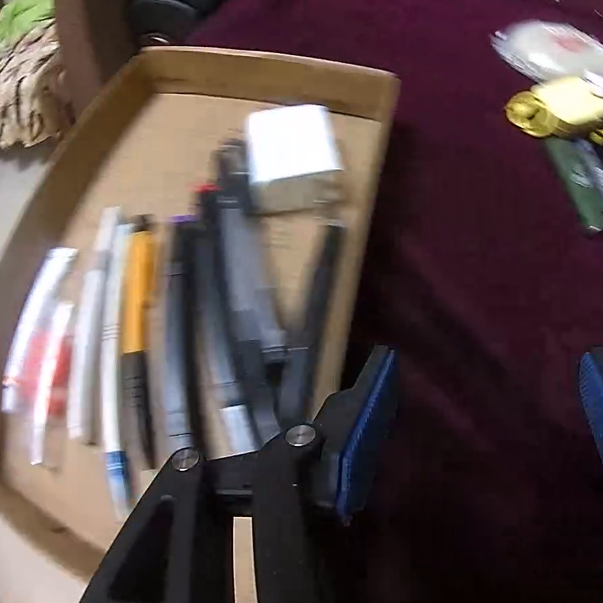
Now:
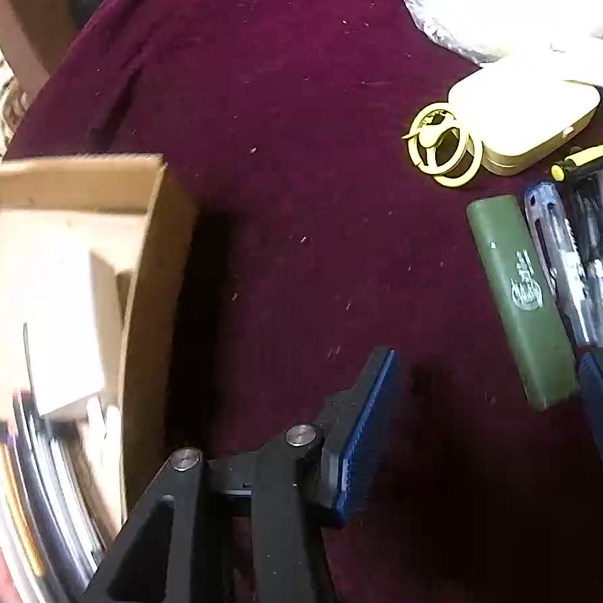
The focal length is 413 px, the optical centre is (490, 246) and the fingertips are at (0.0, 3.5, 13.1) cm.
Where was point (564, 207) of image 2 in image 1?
[596, 153]
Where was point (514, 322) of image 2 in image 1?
[575, 190]
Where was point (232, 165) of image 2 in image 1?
[401, 107]
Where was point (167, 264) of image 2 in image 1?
[386, 135]
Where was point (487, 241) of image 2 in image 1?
[557, 156]
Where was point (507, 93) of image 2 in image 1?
[566, 92]
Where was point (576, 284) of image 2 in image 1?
out of view
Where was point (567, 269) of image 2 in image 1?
[600, 177]
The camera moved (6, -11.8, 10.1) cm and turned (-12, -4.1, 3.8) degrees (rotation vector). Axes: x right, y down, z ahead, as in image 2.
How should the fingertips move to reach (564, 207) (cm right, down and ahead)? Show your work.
Match in image 1: (596, 153)
Lens distortion: small
Without the rotation = (596, 153) rotated by (12, 4.1, -3.8) degrees = (628, 44)
Parallax in y = 44 - 207 = -163 px
Pixels from centre = 44 - 246 = -202 px
Depth = (focal length * move down - pixels from centre * move ahead) / parallax = (413 * (-11.8) - (-202) * 10.1) / (-163) = (-4873.4 - (-2040.2)) / (-163) = -2833.2 / (-163) = 17.4 cm
Right of the camera = (x - centre x) * depth / focal length = (564 - 490) * 17.4 / 413 = 3.1 cm
Down from the camera = (y - centre y) * depth / focal length = (207 - 246) * 17.4 / 413 = -1.6 cm
Offset = (right, down, depth) - fingertips = (3.1, -1.6, 17.4) - (0.0, 3.5, 13.1) = (3.1, -5.1, 4.3) cm
Would the fingertips close on that exact spot? no
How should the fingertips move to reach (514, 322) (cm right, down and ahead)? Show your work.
Match in image 1: (575, 190)
Lens distortion: small
Without the rotation = (575, 190) rotated by (12, 4.1, -3.8) degrees = (605, 89)
Parallax in y = 89 - 322 = -233 px
Pixels from centre = 89 - 246 = -157 px
Depth = (focal length * move down - pixels from centre * move ahead) / parallax = (413 * (-11.8) - (-157) * 10.1) / (-233) = (-4873.4 - (-1585.7)) / (-233) = -3287.7 / (-233) = 14.1 cm
Right of the camera = (x - centre x) * depth / focal length = (514 - 490) * 14.1 / 413 = 0.8 cm
Down from the camera = (y - centre y) * depth / focal length = (322 - 246) * 14.1 / 413 = 2.6 cm
Offset = (right, down, depth) - fingertips = (0.8, 2.6, 14.1) - (0.0, 3.5, 13.1) = (0.8, -0.9, 1.0) cm
Would the fingertips close on that exact spot? maybe
